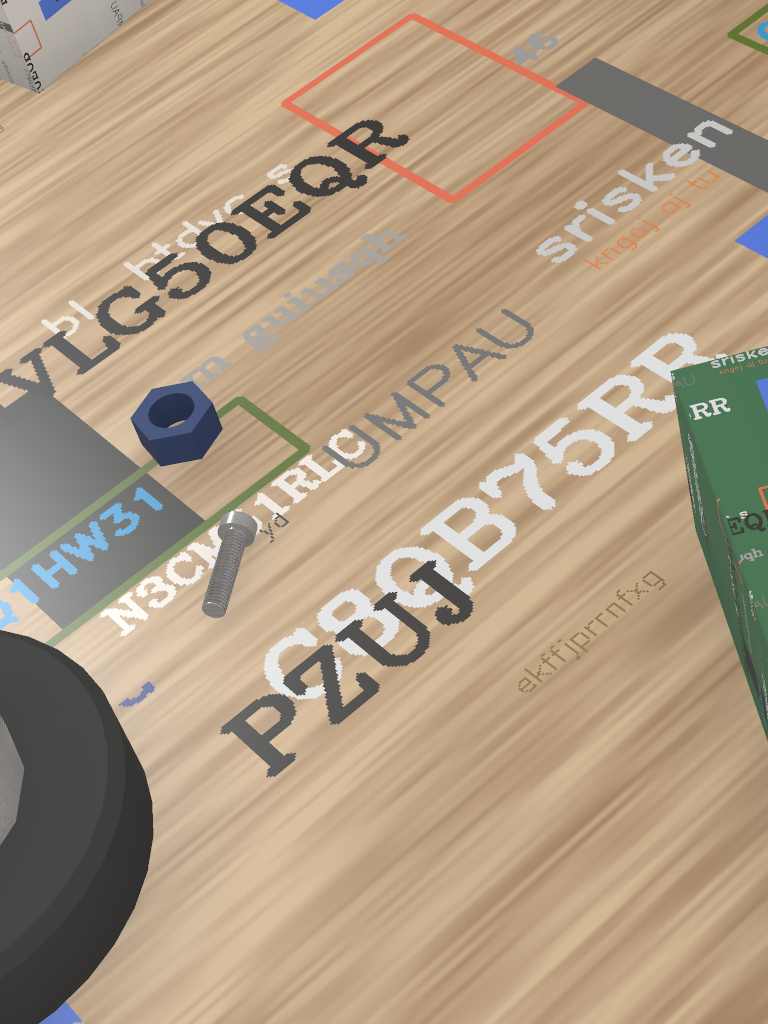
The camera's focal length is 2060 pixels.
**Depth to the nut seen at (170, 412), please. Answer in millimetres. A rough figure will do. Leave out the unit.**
724

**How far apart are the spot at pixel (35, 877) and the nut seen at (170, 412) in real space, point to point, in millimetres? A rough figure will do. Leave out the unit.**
210

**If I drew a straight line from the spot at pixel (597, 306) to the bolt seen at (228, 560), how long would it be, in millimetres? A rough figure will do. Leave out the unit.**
163

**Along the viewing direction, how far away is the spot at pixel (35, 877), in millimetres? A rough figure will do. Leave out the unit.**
565

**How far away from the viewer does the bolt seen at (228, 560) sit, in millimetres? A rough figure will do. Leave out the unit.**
664

